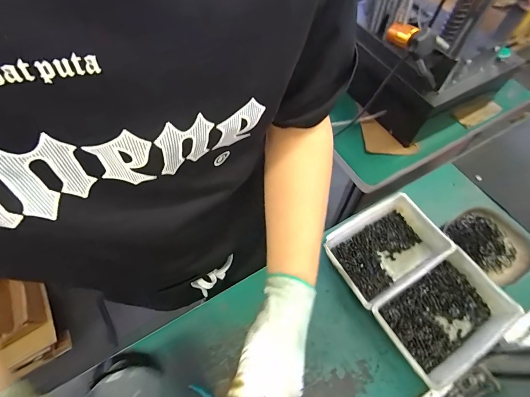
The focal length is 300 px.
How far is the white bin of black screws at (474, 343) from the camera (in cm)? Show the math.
Endpoints: (407, 362), (500, 287)
True span: about 19.6 cm
Apparent span = sqrt((500 - 407)^2 + (362 - 287)^2) = 119 px
Depth = focal length * true span / apparent span = 300 * 19.6 / 119 = 49.4 cm
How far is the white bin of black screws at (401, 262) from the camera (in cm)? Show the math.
Endpoints: (343, 279), (428, 217)
True span: about 19.5 cm
Apparent span = sqrt((428 - 343)^2 + (279 - 217)^2) = 105 px
Depth = focal length * true span / apparent span = 300 * 19.5 / 105 = 55.7 cm
